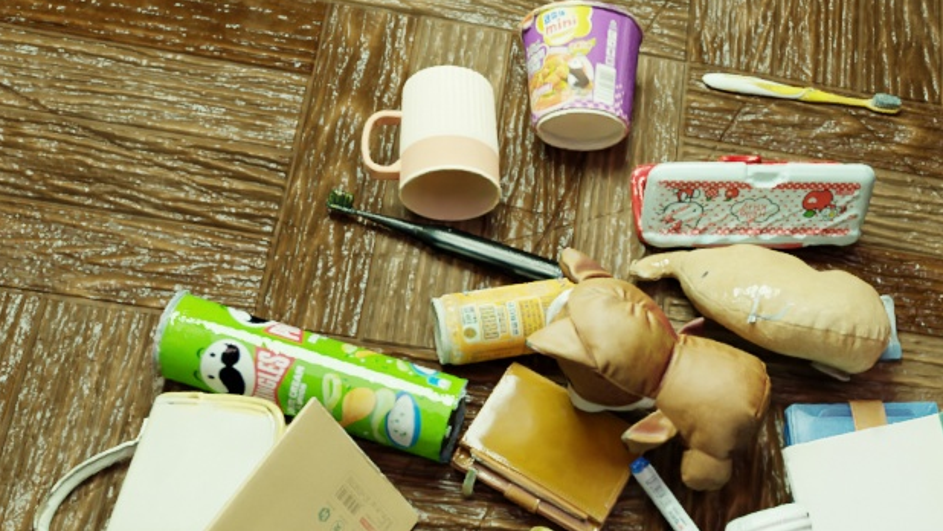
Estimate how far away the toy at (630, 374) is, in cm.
109.7
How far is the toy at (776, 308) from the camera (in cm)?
116.5
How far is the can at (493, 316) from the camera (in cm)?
114.6
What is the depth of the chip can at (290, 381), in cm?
109.0
